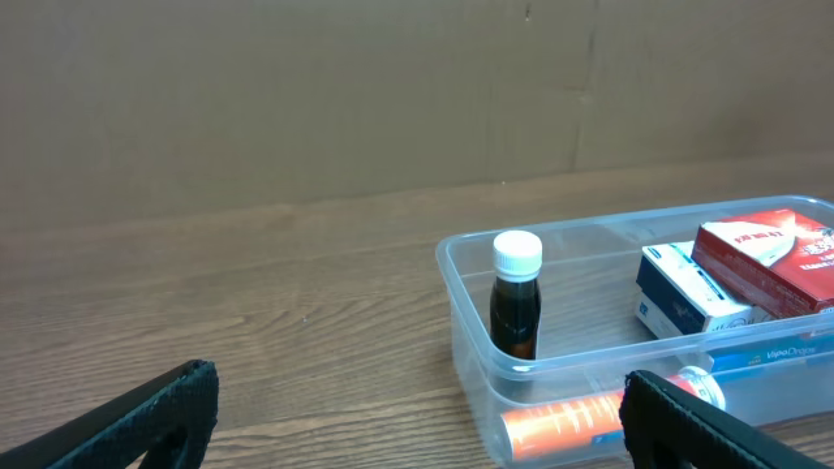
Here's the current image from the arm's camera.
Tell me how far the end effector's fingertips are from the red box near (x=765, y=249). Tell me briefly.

I'd put it at 11.1 inches.

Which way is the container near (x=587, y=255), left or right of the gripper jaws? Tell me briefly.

Right, I think.

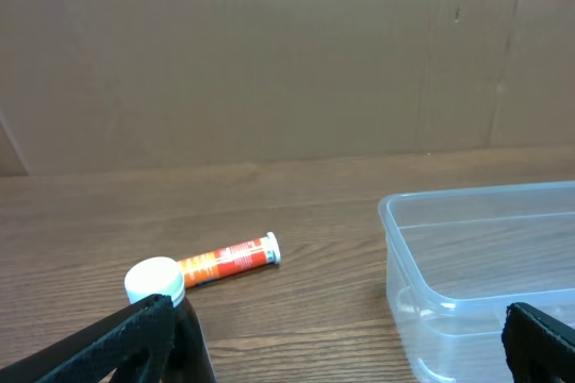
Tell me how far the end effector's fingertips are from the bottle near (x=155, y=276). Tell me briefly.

I'd put it at 5.8 inches.

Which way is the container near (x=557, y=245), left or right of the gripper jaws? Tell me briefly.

Right, I think.

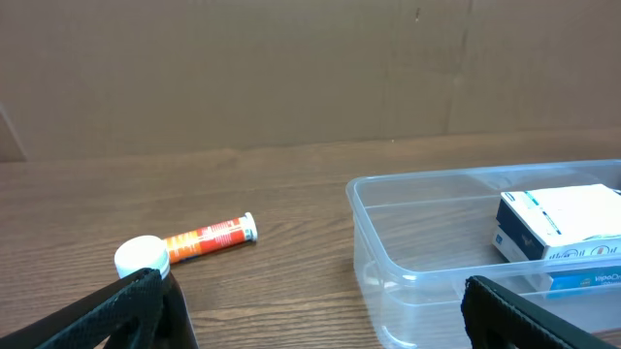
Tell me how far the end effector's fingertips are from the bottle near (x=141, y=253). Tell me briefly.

I'd put it at 5.8 inches.

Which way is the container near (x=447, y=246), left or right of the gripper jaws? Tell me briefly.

Right, I think.

